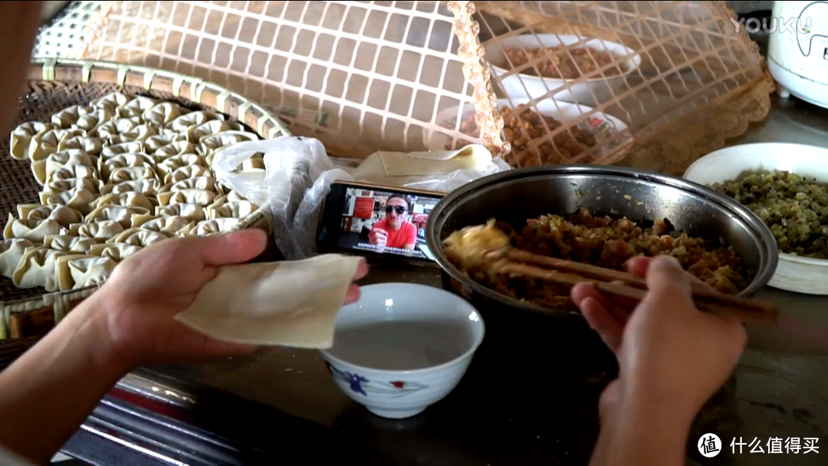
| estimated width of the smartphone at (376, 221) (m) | 0.062 |
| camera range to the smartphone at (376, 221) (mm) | 970 |
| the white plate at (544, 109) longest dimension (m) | 0.191 |
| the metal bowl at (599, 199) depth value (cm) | 94.5 |
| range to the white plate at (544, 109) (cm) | 110.8 |
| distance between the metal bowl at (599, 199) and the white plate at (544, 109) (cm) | 19.0 |
